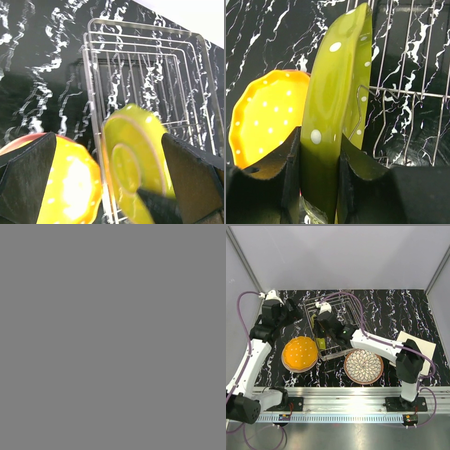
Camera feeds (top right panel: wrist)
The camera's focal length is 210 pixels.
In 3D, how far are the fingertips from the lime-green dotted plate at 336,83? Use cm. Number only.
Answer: 5.4
